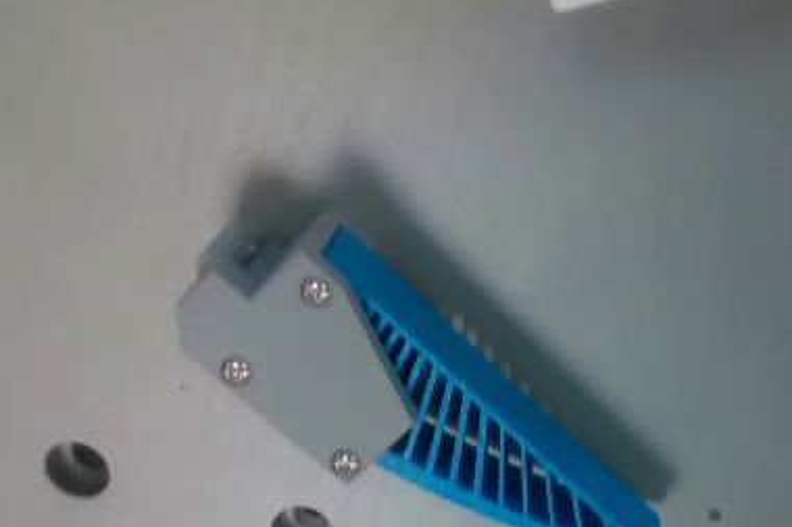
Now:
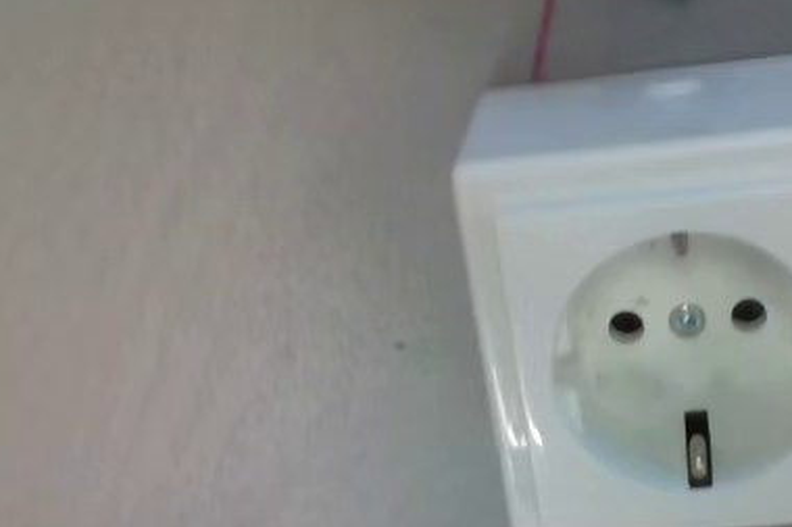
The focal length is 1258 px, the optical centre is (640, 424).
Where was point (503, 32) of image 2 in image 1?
out of view
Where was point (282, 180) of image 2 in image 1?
out of view
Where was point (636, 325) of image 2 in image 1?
out of view
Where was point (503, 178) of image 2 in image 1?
out of view
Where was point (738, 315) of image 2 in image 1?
out of view
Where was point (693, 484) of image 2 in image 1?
out of view
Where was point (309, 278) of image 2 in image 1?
out of view
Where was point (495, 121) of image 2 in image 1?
out of view
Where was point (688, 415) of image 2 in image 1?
out of view
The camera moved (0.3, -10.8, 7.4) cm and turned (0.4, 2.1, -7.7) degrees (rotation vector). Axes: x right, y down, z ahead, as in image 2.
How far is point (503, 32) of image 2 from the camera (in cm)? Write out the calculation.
In image 1: out of view, so can't triangulate
Estimated depth ≈ 20.7 cm
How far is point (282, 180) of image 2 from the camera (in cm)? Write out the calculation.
In image 1: out of view, so can't triangulate
Estimated depth ≈ 21.8 cm
